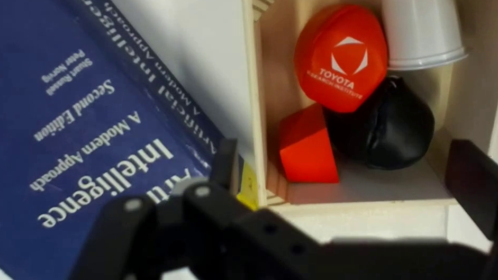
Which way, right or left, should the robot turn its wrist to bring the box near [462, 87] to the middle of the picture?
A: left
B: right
B
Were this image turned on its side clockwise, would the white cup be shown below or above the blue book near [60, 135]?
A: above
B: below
B
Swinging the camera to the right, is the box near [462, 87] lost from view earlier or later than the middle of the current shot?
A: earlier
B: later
B
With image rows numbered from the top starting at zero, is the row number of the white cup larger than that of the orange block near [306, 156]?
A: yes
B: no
B
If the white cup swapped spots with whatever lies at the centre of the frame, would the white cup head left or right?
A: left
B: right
A
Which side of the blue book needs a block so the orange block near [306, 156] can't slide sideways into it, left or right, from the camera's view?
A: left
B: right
B
